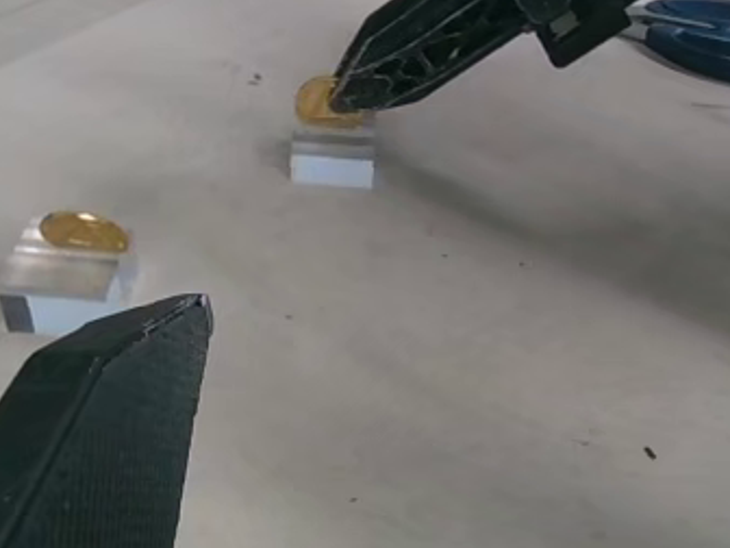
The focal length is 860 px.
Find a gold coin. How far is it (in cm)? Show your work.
Pixel: (68, 229)
Edges: (39, 227), (126, 235)
Span in pixels = sqrt((126 - 39)^2 + (235 - 227)^2) = 87 px
True span ≈ 2.3 cm
Distance = focal length * true span / span in pixels = 860 * 2.3 / 87 = 22.7 cm
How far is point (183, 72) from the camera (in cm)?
33.3
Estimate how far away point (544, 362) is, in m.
0.247
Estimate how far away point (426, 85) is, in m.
0.280
